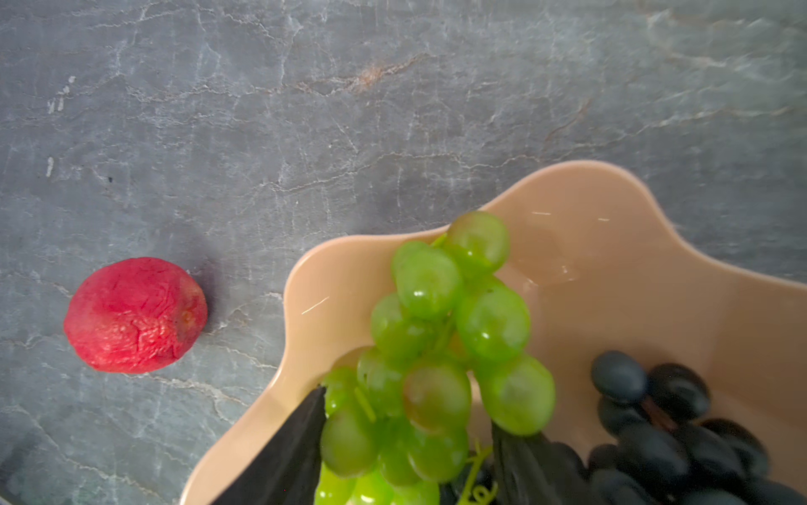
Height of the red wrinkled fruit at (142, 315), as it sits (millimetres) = 57
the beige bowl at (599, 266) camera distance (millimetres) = 105
